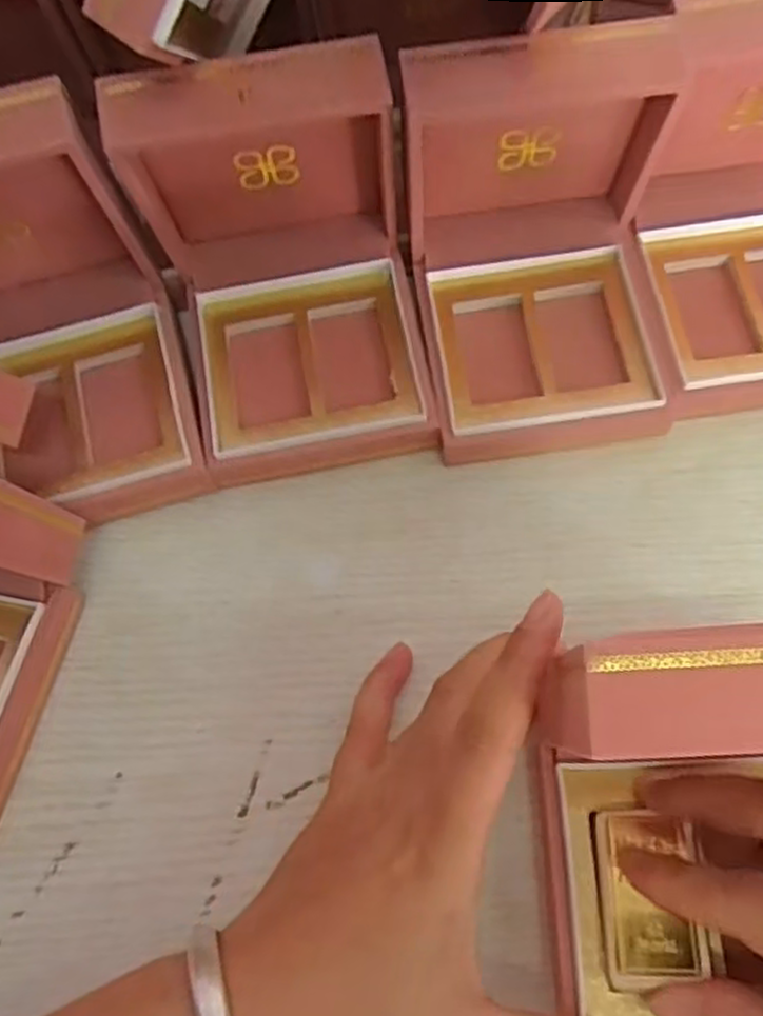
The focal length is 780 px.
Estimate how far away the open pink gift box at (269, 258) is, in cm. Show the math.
Opposite edges: (237, 59), (303, 472)
Real span: about 14.7 cm
Span in pixels = sqrt((303 - 237)^2 + (472 - 59)^2) = 418 px
Distance from the camera = focal length * real span / span in pixels = 780 * 14.7 / 418 = 27.4 cm
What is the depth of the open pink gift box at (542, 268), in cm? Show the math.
Opposite edges: (539, 33), (565, 447)
Real span: about 14.6 cm
Span in pixels = sqrt((565 - 539)^2 + (447 - 33)^2) = 415 px
Distance from the camera = focal length * real span / span in pixels = 780 * 14.6 / 415 = 27.4 cm
